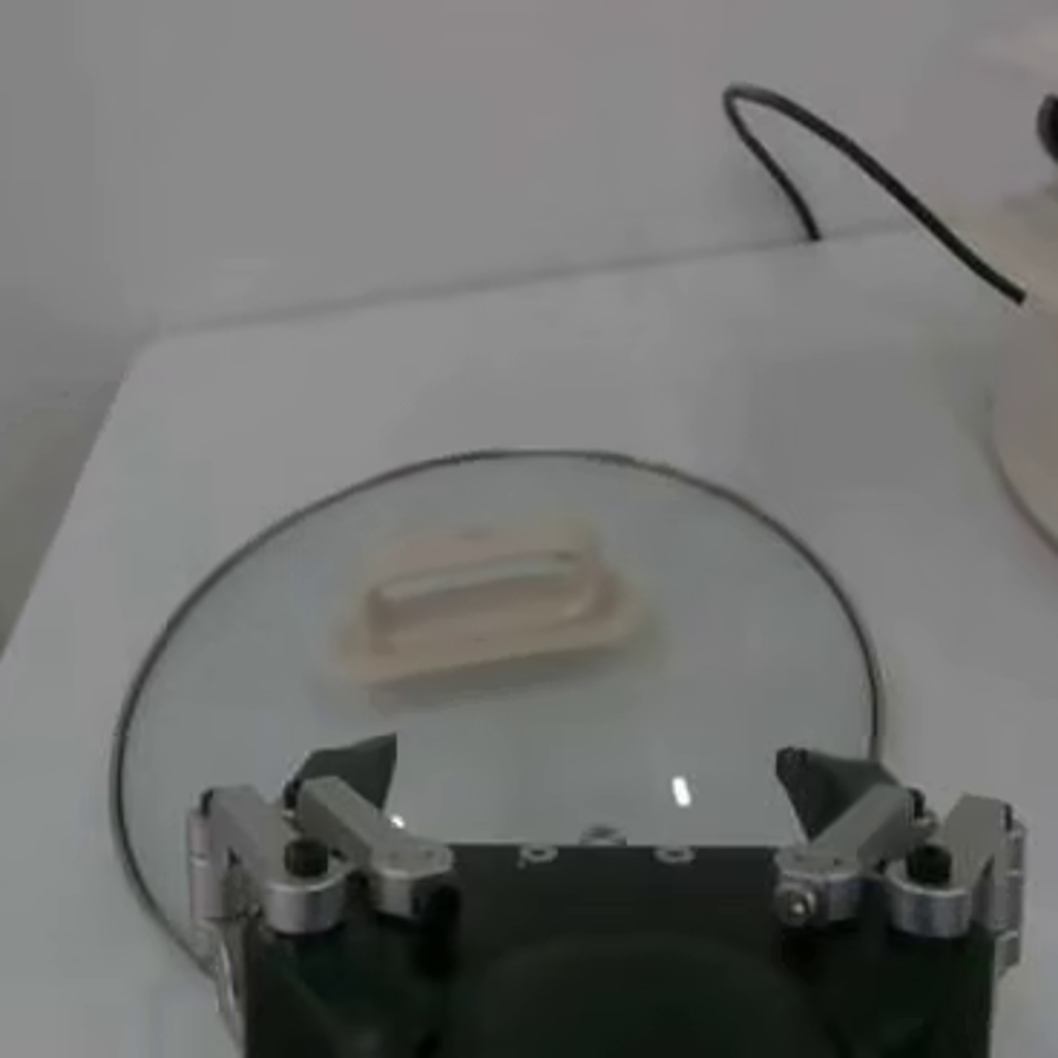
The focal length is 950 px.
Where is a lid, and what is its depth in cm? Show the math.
Position in the image: (556, 616)
Endpoints: (120, 723), (851, 616)
Size in pixels = √((851 - 120)² + (723 - 616)²) = 739 px
Actual size ≈ 28.1 cm
Distance from the camera = focal length · actual size / size in pixels = 950 · 28.1 / 739 = 36.1 cm
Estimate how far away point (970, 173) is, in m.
0.63
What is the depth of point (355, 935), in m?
0.14
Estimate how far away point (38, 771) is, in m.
0.35
